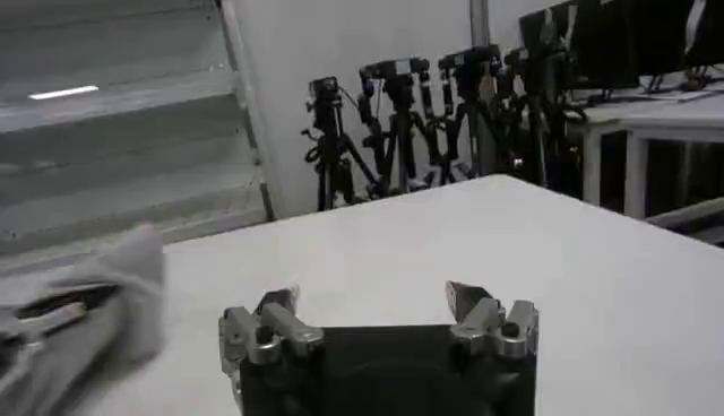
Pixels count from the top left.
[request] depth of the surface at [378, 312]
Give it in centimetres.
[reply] 36.9 cm.
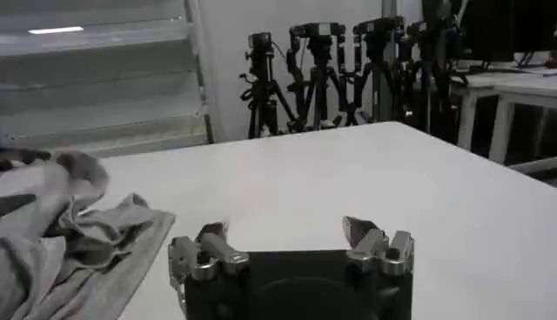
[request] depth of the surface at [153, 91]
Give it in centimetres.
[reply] 131.5 cm.
